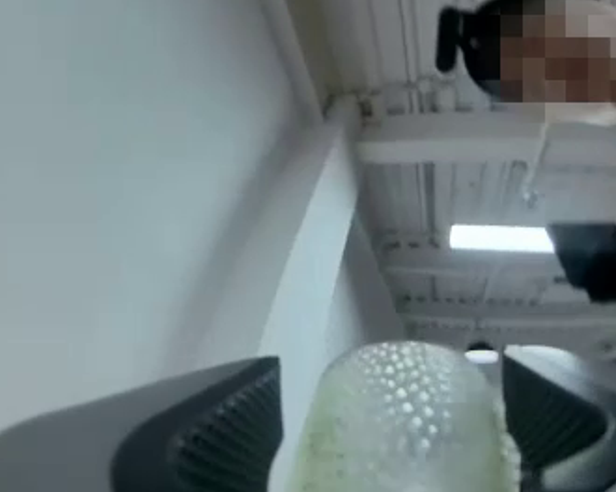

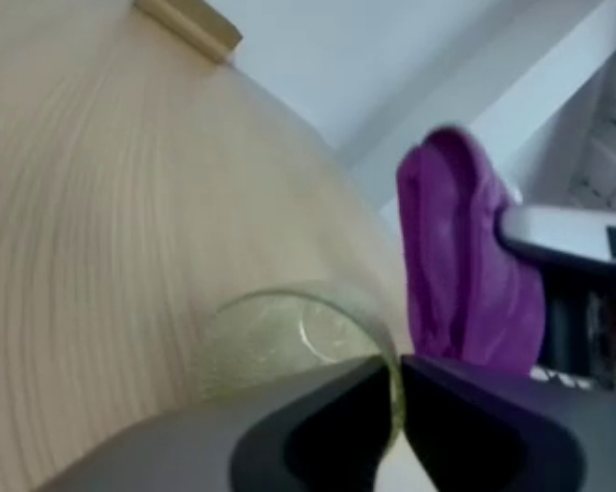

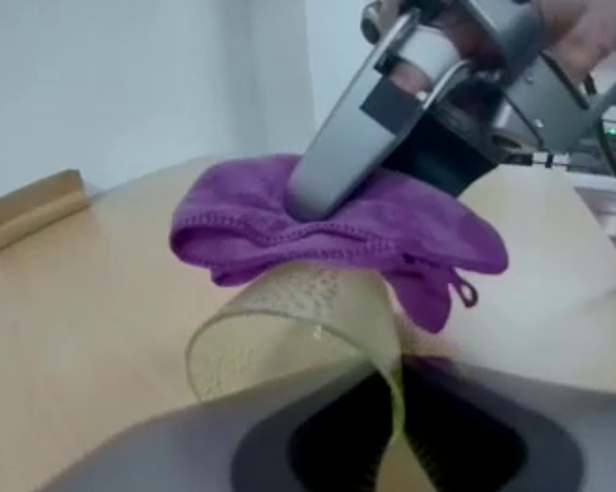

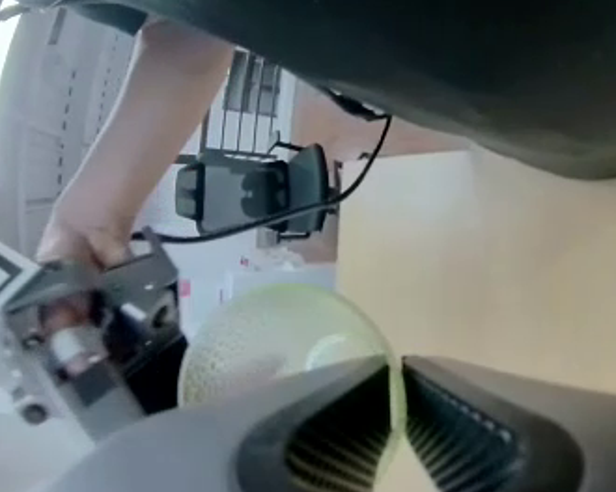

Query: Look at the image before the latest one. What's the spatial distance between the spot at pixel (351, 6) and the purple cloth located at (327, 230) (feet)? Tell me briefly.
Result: ~4.3 feet
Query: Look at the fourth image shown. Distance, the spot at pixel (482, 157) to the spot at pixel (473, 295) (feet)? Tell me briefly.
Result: 0.7 feet
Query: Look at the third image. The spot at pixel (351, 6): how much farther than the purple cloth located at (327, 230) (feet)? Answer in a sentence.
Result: I'd say 2.7 feet.
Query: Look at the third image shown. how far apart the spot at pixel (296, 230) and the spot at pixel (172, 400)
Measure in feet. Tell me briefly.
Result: About 0.4 feet.
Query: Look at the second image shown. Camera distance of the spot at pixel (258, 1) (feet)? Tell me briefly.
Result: Approximately 1.8 feet.
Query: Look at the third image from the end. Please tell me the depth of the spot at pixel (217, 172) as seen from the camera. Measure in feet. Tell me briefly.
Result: 0.9 feet.
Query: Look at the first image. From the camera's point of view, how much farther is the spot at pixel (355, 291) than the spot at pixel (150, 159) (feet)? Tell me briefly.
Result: Just about 5.7 feet.
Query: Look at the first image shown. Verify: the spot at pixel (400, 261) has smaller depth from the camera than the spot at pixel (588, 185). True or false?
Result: False
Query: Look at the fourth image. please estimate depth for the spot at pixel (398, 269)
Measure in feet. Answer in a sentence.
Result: I'd estimate 1.6 feet.
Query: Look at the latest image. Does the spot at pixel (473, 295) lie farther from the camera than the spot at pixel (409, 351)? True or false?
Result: False
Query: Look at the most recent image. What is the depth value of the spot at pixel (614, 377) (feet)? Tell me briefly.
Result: Roughly 0.6 feet.
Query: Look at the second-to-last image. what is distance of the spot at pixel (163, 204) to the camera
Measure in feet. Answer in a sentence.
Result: The spot at pixel (163, 204) sits about 1.6 feet away.
